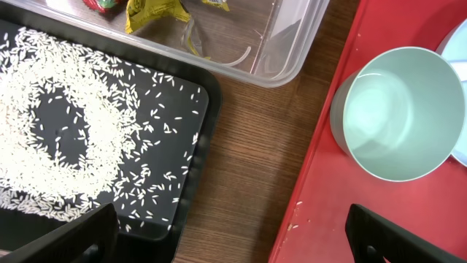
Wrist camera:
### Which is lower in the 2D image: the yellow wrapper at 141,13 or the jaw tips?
the jaw tips

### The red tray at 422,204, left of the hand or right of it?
right

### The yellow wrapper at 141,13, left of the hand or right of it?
left

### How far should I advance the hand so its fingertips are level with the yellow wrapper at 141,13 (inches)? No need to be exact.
5

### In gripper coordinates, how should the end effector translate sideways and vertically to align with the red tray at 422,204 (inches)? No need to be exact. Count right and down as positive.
(9, 5)

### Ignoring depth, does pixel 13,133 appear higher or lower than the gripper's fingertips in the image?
higher

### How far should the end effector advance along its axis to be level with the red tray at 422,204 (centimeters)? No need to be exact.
14

